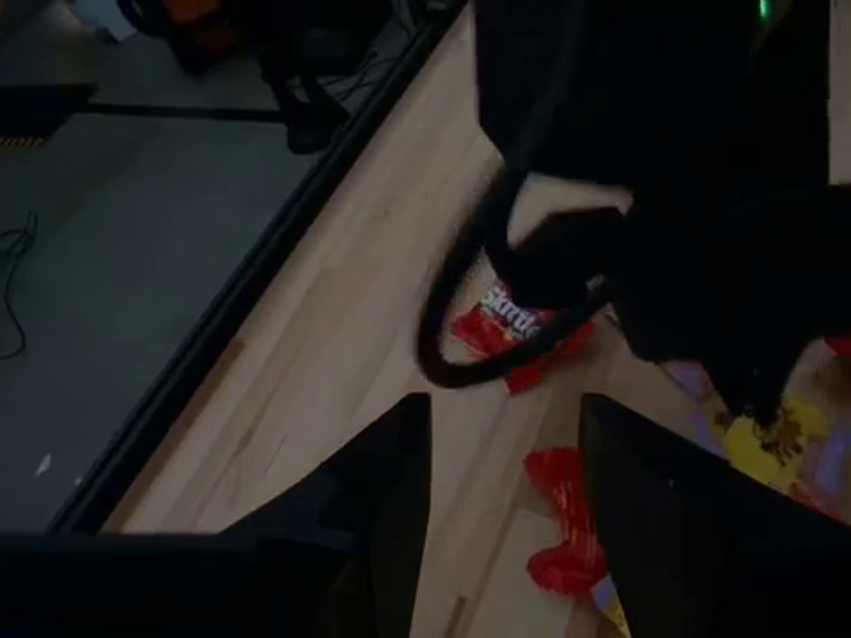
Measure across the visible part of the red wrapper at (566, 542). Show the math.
Real size ≈ 7.0 cm
Endpoints: (565, 448), (567, 594)
Size in pixels = √((567 − 565)² + (594 − 448)²) = 146 px
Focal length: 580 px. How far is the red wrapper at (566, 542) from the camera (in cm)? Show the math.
Depth = focal length × real size ÷ size in pixels = 580 × 7.0 ÷ 146 = 27.8 cm
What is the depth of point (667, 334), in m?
0.176
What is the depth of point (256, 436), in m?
0.374
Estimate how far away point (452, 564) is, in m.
0.293
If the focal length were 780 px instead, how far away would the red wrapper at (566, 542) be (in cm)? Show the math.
Depth = focal length × real size ÷ size in pixels = 780 × 7.0 ÷ 146 = 37.4 cm
